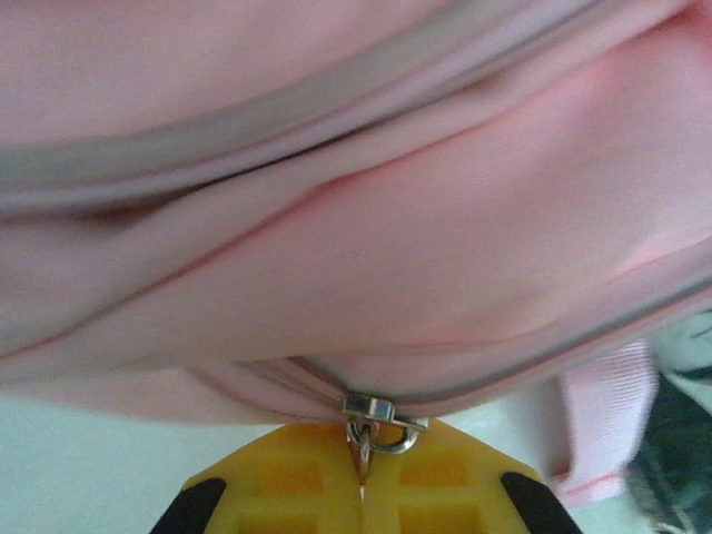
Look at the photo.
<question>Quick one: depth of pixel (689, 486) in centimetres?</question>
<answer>16.4</answer>
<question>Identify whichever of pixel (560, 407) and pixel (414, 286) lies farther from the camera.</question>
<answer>pixel (560, 407)</answer>
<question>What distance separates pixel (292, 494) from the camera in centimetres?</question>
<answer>6.1</answer>
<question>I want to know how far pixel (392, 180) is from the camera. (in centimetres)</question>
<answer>7.4</answer>
